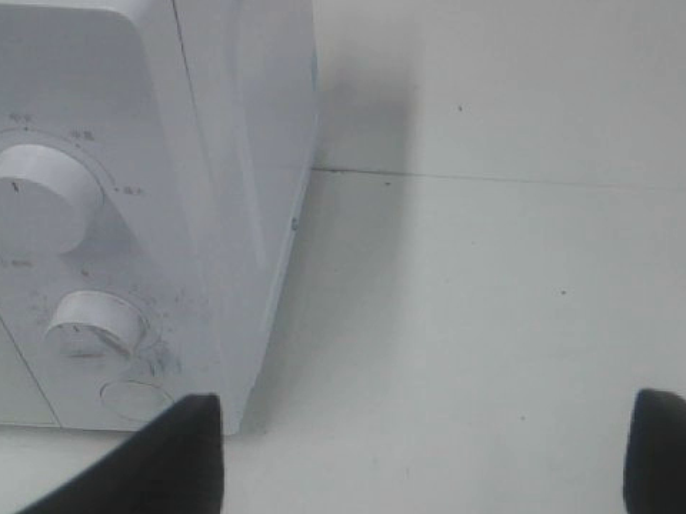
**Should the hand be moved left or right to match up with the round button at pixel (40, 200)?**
Left.

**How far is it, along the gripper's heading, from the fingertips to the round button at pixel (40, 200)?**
13.5 centimetres.

